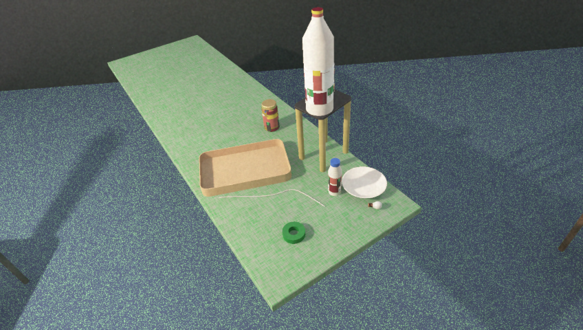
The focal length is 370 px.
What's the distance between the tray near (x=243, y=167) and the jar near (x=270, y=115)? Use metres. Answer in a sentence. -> From the tray near (x=243, y=167) to the jar near (x=270, y=115) it is 0.24 metres.
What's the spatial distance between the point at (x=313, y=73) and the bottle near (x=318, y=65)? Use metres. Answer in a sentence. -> In the real scene, the point at (x=313, y=73) and the bottle near (x=318, y=65) are separated by 0.03 metres, point to point.
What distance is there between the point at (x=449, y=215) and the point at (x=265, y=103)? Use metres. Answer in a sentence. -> Measured point to point, the point at (x=449, y=215) and the point at (x=265, y=103) are 1.26 metres apart.
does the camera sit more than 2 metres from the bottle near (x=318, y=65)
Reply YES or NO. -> NO
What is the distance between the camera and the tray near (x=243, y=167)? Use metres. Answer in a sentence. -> The distance between the lens and the tray near (x=243, y=167) is 1.34 metres.
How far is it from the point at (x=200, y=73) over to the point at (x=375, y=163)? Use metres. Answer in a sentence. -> The straight-line distance between the point at (x=200, y=73) and the point at (x=375, y=163) is 1.22 metres.
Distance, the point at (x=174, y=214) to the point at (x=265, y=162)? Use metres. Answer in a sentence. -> A string stretched from the point at (x=174, y=214) to the point at (x=265, y=162) would measure 1.06 metres.
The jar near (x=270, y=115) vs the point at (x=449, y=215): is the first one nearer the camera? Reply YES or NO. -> YES
